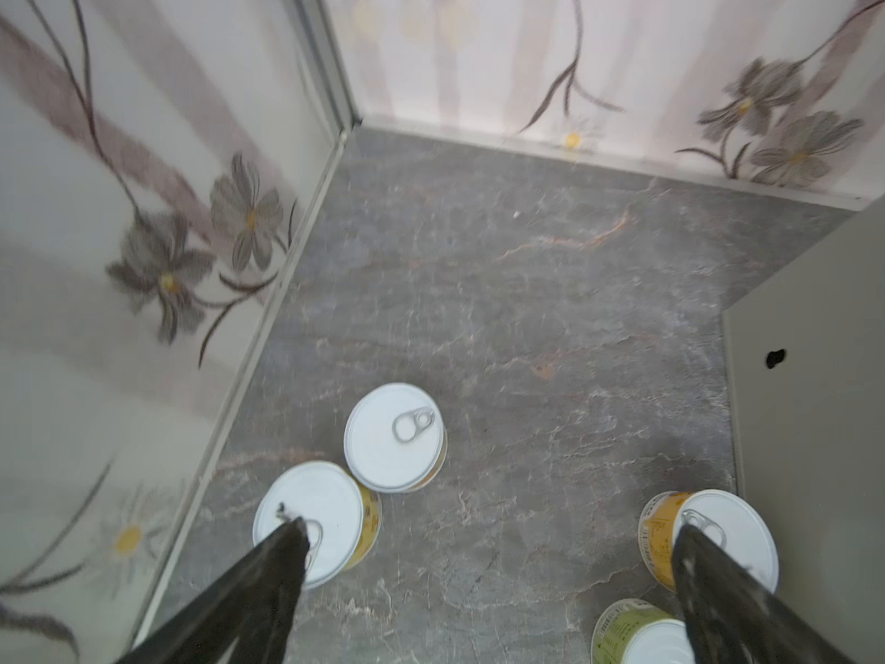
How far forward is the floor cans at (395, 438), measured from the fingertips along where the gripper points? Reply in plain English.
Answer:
Looks like 15.8cm.
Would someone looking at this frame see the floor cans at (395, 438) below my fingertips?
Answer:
No.
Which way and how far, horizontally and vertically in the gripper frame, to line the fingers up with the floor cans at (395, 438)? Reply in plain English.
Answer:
Shift 6.7cm to the left and 11.1cm down.
